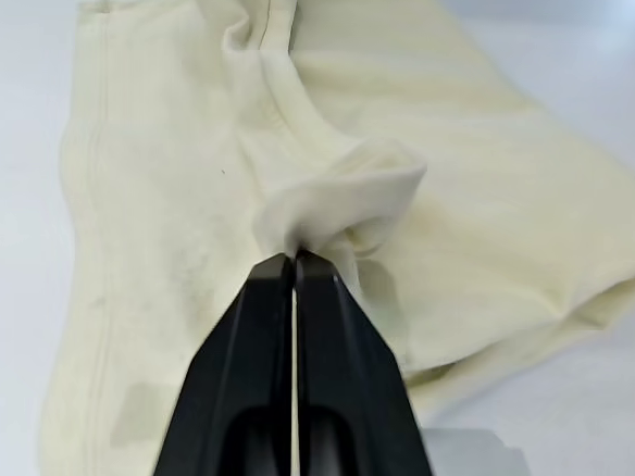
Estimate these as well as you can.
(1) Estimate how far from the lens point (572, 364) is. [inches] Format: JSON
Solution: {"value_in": 4.6}
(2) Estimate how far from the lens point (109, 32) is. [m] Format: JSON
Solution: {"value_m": 0.247}
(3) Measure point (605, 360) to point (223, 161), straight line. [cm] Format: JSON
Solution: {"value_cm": 18.7}
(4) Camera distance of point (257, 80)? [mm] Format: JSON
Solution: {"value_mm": 191}
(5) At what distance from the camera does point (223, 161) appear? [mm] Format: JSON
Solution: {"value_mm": 176}
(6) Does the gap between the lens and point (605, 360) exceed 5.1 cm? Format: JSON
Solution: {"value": true}
